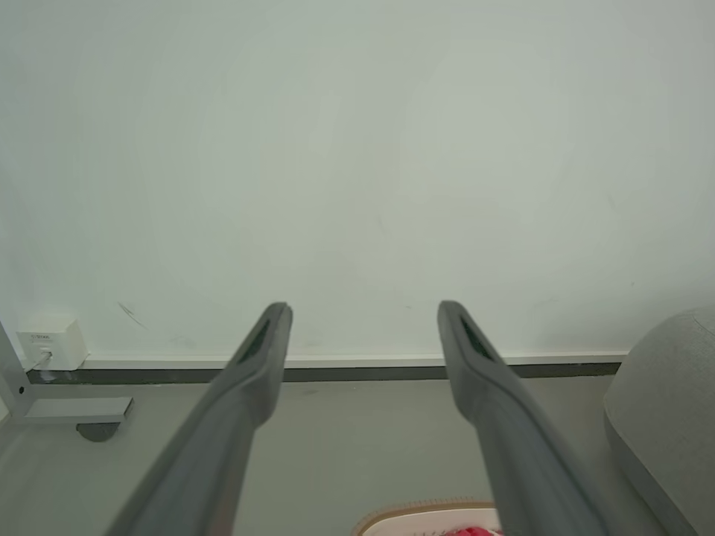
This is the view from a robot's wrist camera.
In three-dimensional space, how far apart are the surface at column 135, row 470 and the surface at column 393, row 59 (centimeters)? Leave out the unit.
77.6

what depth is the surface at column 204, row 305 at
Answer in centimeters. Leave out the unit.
68.8

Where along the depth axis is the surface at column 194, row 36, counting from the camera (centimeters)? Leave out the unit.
50.7

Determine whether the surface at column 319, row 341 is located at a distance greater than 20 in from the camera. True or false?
true

